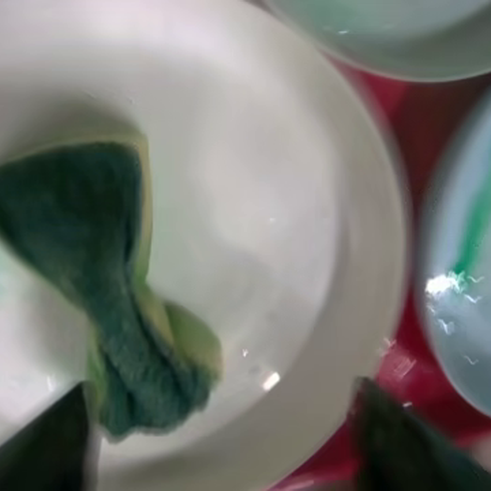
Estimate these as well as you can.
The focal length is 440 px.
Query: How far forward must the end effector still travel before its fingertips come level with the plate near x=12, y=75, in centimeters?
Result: 6.3 cm
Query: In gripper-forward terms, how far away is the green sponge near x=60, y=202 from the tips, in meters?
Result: 0.034 m
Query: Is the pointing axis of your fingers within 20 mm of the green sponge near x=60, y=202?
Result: no
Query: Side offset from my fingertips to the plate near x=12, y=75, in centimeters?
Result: 6.0 cm to the left
